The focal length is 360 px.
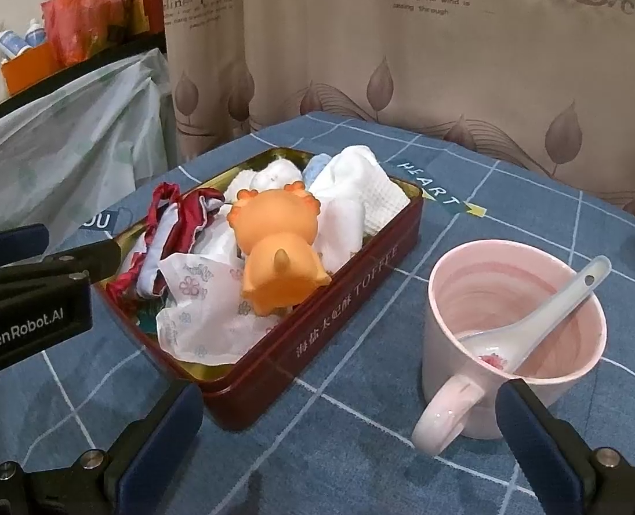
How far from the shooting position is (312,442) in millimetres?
177

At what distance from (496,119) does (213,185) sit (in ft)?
1.234

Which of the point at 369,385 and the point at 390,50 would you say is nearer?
the point at 369,385

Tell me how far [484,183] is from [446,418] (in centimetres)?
34.5

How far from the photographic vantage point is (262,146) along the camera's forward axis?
47.6 cm

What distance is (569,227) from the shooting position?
0.317m

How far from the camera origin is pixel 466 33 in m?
0.374

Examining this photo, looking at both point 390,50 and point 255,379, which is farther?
point 390,50

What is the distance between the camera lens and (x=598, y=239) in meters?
0.299

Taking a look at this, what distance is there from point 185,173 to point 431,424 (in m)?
0.405

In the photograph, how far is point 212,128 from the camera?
70.7cm

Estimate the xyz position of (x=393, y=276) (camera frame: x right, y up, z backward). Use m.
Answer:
(0.060, -0.014, -0.277)

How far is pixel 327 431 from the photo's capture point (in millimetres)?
181

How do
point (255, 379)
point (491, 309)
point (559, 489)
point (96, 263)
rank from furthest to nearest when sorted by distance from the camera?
point (491, 309), point (255, 379), point (96, 263), point (559, 489)

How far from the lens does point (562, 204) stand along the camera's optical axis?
35.2cm

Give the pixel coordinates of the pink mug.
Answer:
(474, 407)

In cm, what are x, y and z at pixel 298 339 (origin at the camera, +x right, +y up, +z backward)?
(-1.1, -4.5, -19.5)

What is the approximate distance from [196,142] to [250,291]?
61.3 centimetres
